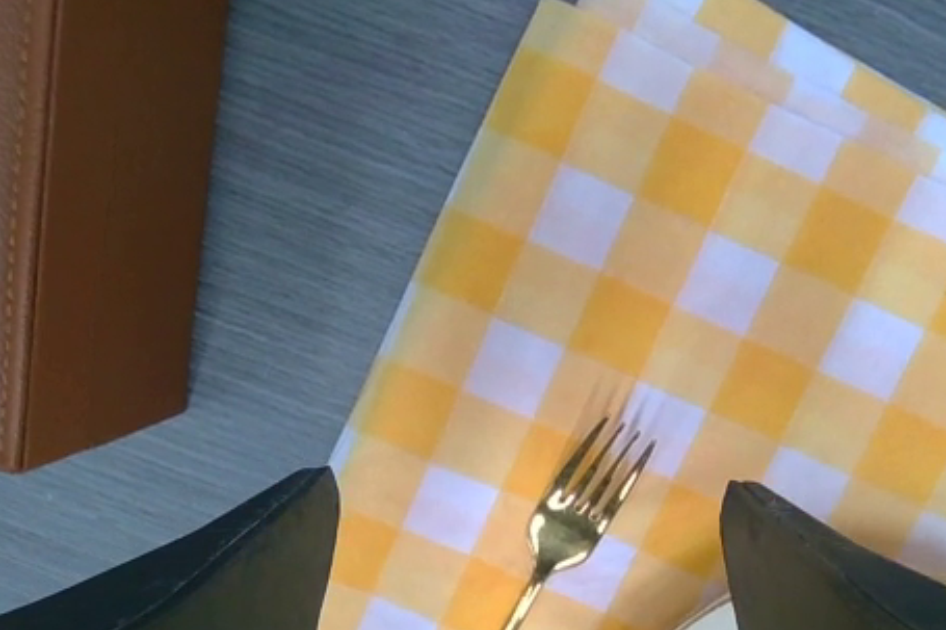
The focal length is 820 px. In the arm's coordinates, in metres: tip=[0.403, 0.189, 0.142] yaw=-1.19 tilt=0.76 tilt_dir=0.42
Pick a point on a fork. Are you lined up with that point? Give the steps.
Fork: pixel (589, 489)
Going straight down, the gripper lands at: (545, 410)
Gap right in the picture ≈ 0.014 m
Gap up in the picture ≈ -0.026 m
Picture right, in the arm's axes = (cos(yaw), sin(yaw)) = (cos(-1.19), sin(-1.19)) = (0.372, -0.928)
Picture up, in the arm's axes = (-sin(yaw), cos(yaw)) = (0.928, 0.372)
Move = gap right · picture right + gap up · picture up = 0.014 · (0.372, -0.928) + (-0.026) · (0.928, 0.372) = (-0.019, -0.023) m
Goal = tip + move = (0.403, 0.189) + (-0.019, -0.023) = (0.384, 0.166) m
Distance to move = √((-0.019)² + (-0.023)²) = 0.030 m
Lined up (within 0.02 m)? 0.030 ≥ 0.02, so no
